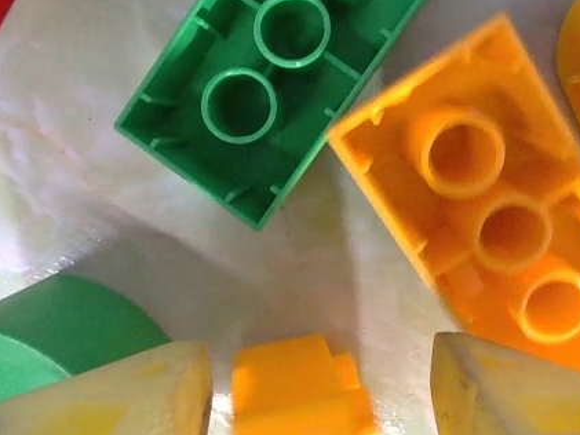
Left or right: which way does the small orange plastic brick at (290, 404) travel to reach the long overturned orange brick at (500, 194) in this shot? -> right
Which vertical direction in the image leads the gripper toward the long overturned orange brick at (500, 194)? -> up
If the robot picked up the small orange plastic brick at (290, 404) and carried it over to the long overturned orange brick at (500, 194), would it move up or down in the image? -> up
